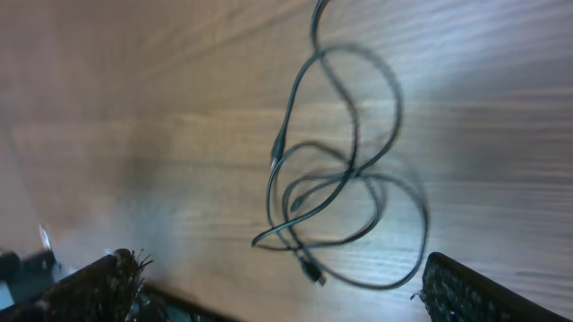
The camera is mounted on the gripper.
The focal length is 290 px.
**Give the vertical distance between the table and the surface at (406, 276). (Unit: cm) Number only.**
0.0

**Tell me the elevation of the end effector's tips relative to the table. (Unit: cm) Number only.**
23.8

